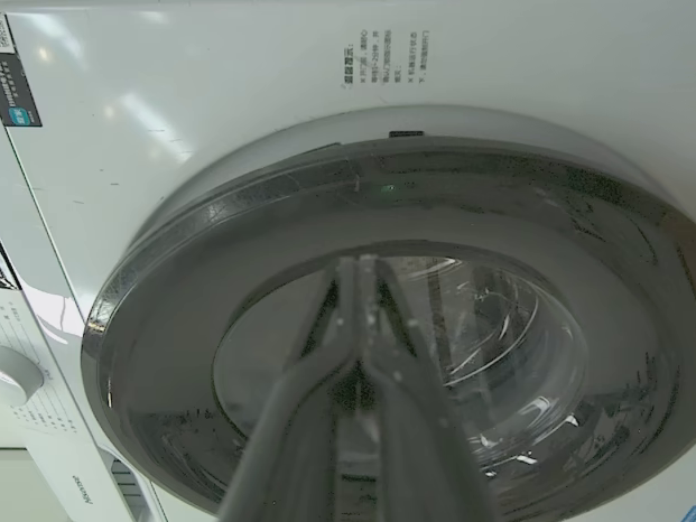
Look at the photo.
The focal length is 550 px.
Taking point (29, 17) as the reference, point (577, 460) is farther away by 22.4 centimetres.
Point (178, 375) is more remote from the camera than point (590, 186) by 11.2 centimetres.
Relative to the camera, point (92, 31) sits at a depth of 29.7 centimetres.
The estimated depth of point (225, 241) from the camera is 31.8 centimetres.
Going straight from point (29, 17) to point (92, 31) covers 3.4 centimetres.
